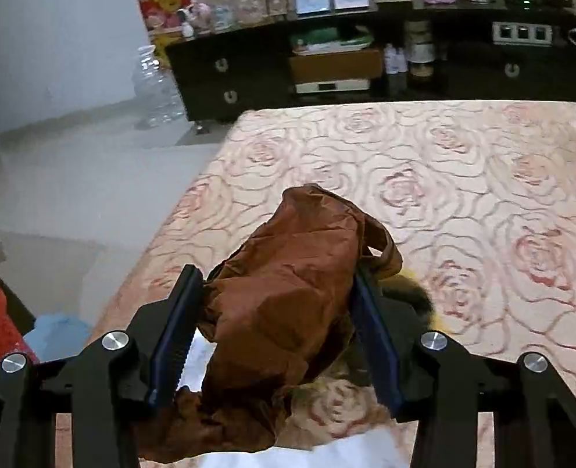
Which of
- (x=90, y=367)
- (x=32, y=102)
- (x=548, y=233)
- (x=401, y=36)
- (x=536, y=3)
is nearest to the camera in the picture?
(x=90, y=367)

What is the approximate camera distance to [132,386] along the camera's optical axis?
0.07 m

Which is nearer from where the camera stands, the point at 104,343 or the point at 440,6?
the point at 104,343

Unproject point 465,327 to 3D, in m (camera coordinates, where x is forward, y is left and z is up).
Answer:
(0.245, -0.135, -0.075)

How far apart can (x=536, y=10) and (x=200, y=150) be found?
57.17 inches

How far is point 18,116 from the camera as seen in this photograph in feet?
7.91

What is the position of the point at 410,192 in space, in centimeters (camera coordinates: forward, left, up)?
(37.7, -13.4, 4.3)

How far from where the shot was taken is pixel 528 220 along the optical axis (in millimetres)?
303

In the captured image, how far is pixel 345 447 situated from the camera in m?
0.18

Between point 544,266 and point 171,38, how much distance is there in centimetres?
198.2

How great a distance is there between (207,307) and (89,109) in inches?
103.68

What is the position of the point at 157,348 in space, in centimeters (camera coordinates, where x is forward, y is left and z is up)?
(7.7, 3.0, -2.7)

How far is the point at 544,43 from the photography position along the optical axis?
884mm

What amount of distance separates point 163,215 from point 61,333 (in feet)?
2.42

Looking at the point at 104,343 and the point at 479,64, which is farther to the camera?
the point at 479,64

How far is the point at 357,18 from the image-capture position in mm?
1078

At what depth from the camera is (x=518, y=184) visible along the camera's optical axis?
345mm

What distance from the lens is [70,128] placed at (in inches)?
86.43

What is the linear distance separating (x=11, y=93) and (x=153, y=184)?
227.9cm

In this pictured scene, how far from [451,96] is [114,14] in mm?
1877

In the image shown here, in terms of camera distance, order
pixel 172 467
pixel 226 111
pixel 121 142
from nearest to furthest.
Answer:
pixel 172 467
pixel 226 111
pixel 121 142

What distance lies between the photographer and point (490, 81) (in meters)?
1.02
